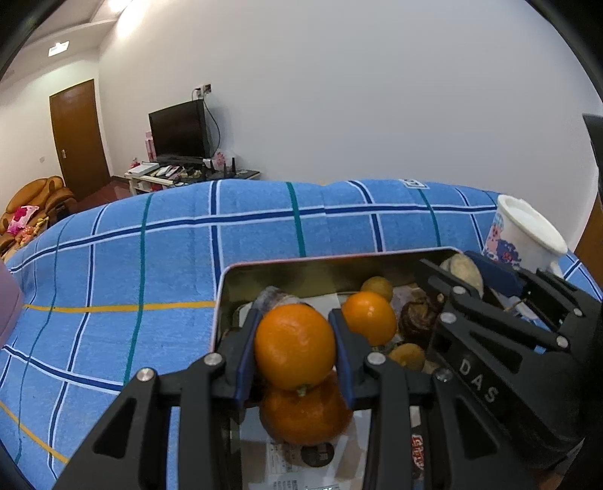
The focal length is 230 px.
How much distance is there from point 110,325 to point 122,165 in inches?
148.56

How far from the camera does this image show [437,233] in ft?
0.719

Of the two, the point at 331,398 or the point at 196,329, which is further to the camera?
the point at 196,329

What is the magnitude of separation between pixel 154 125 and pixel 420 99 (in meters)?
1.983

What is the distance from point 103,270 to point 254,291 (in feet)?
0.565

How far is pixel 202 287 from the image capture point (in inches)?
7.57

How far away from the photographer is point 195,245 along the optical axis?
0.655ft

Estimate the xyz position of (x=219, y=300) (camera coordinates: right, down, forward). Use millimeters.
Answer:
(-44, 25, 129)

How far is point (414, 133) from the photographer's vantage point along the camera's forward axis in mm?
843

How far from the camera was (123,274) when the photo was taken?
18.4 cm

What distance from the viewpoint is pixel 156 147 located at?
163.8 cm

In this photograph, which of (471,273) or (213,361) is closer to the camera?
(213,361)

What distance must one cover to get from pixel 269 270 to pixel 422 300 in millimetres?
119

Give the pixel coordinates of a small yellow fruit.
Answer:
(377,288)

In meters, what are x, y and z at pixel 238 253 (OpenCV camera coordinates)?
(-0.050, -0.004, 0.203)

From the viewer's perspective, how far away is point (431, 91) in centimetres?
67.5

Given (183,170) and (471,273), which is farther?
(183,170)

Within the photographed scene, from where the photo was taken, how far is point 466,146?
727mm

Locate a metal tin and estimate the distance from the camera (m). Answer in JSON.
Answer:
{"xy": [222, 302], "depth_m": 0.137}
